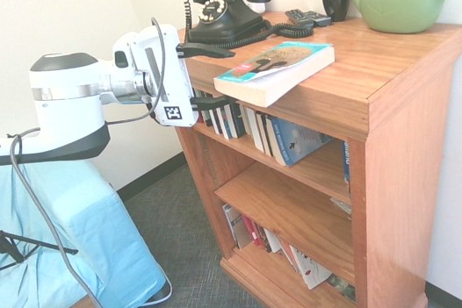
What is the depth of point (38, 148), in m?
0.536
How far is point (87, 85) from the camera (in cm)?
56.2
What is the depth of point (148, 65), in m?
0.617
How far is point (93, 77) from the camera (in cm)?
57.5
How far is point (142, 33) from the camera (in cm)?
57.6
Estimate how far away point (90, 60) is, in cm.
58.4
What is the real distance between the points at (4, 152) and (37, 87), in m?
0.108
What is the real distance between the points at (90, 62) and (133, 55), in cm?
6.9
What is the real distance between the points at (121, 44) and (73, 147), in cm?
18.8
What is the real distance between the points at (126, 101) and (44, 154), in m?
0.161
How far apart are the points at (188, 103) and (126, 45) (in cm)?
14.7
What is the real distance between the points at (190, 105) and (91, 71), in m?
0.174
